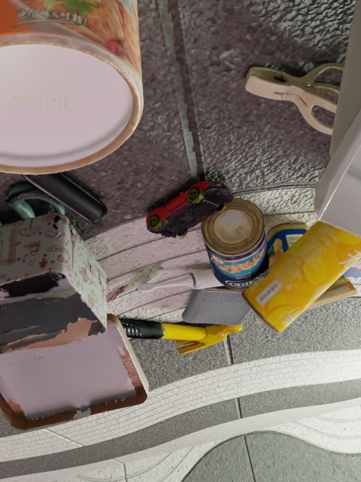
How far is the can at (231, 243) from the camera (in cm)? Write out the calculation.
Edges: (234, 198), (234, 288)
Real size ≈ 10.9 cm
Size in the image = 288 − 198 = 90 px
Focal length ≈ 610 px
Distance from the camera = focal length × real size / size in the image = 610 × 10.9 / 90 = 73.9 cm
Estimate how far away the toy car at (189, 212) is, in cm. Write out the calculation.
Edges: (151, 232), (226, 185)
Real size ≈ 9.7 cm
Size in the image = √((226 − 151)² + (232 − 185)²) = 89 px
Distance from the camera = focal length × real size / size in the image = 610 × 9.7 / 89 = 66.5 cm
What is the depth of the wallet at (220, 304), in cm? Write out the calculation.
Edges: (185, 308), (250, 310)
Real size ≈ 10.4 cm
Size in the image = √((250 − 185)² + (310 − 308)²) = 65 px
Distance from the camera = focal length × real size / size in the image = 610 × 10.4 / 65 = 97.6 cm
